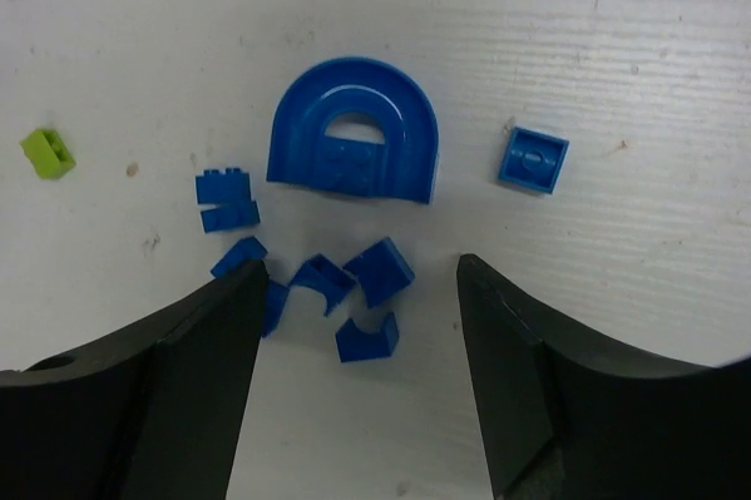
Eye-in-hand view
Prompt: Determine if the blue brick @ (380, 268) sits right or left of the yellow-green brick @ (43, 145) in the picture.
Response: Right.

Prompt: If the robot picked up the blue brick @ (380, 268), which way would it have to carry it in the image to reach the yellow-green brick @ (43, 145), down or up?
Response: Up.

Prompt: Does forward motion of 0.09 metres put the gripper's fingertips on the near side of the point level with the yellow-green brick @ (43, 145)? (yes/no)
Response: No.

